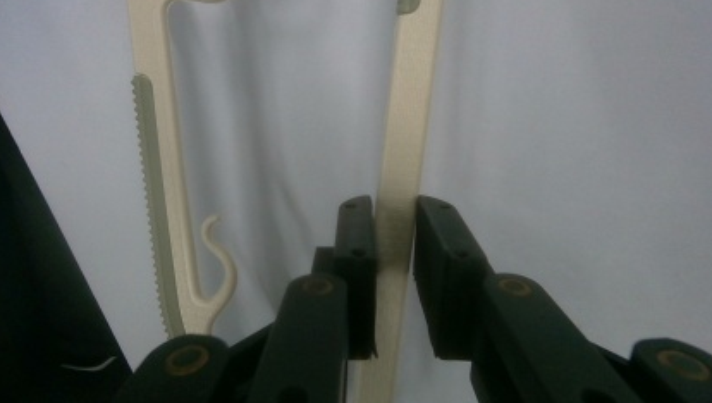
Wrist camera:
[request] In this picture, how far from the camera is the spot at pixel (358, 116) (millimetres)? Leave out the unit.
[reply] 131
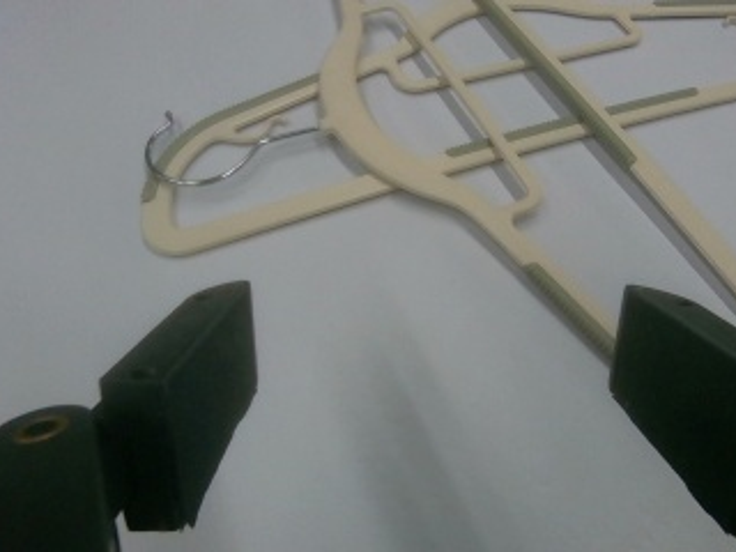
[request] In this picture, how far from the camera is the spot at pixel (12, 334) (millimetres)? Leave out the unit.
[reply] 185
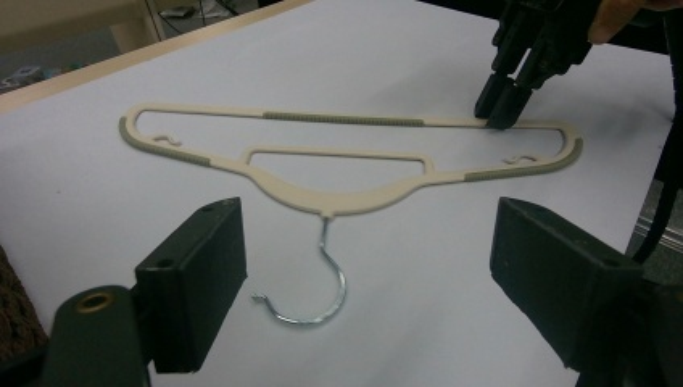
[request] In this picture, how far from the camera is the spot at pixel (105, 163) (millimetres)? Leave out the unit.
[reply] 285
